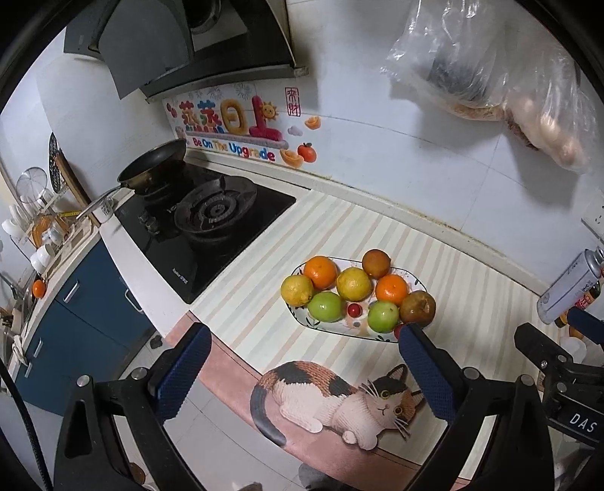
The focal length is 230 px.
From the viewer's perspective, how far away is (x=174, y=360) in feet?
0.257

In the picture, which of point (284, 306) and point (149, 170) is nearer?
point (284, 306)

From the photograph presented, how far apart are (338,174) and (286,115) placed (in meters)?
0.214

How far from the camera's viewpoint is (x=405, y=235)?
1.741ft

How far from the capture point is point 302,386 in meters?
0.349

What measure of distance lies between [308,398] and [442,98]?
53.8cm

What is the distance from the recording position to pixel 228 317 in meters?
0.441

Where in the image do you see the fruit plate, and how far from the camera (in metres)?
(332, 327), 0.396 metres

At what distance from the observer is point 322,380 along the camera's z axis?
354 mm

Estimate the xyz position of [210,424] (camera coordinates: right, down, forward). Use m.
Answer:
(-0.482, 0.868, 0.897)

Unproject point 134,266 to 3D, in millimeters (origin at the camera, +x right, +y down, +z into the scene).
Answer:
(-497, 29, 550)

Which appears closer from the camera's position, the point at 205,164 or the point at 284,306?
the point at 284,306

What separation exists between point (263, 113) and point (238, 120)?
125 mm

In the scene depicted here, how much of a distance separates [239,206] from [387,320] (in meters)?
0.472

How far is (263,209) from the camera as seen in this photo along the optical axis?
2.064 feet

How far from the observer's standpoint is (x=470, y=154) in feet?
1.086

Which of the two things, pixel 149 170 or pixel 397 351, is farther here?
pixel 149 170

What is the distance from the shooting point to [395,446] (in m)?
0.262
